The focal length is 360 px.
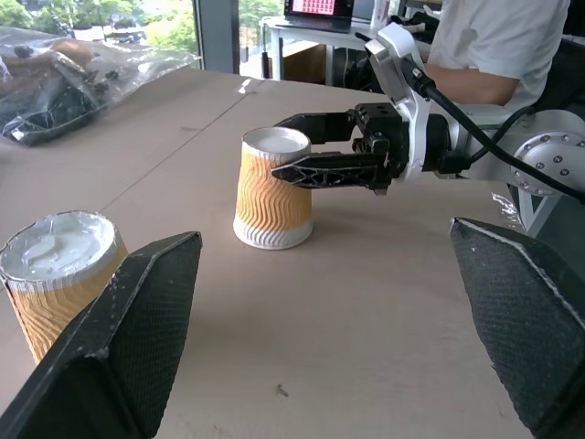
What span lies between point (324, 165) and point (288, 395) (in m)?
0.148

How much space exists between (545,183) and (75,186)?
41.5cm

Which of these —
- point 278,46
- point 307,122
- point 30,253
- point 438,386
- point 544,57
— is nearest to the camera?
point 30,253

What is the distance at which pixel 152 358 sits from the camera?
0.069m

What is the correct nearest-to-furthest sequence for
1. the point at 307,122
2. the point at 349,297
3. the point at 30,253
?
1. the point at 30,253
2. the point at 349,297
3. the point at 307,122

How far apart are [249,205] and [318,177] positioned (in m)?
0.059

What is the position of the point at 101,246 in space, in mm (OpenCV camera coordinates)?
(-93, 13, 175)

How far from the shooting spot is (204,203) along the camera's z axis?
34.5 centimetres

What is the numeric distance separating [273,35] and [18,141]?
1.197 meters

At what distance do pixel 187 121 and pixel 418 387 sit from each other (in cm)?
44.0

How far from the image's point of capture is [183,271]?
85 mm

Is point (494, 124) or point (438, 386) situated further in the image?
point (494, 124)

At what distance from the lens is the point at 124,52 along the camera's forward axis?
60.8 cm

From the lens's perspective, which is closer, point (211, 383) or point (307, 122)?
point (211, 383)

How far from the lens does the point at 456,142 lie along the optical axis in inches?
10.41

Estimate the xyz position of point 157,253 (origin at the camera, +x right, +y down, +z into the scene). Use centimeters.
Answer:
(-2.8, 0.7, 7.5)

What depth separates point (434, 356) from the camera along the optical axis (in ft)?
0.730

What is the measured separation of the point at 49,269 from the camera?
0.162 metres

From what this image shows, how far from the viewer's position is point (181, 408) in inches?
7.40

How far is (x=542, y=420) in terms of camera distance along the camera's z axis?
64mm

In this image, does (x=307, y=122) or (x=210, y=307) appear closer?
(x=210, y=307)

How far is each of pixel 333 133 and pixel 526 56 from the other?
2.877 feet

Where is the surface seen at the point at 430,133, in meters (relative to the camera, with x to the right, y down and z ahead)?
(0.102, -0.064, 0.265)
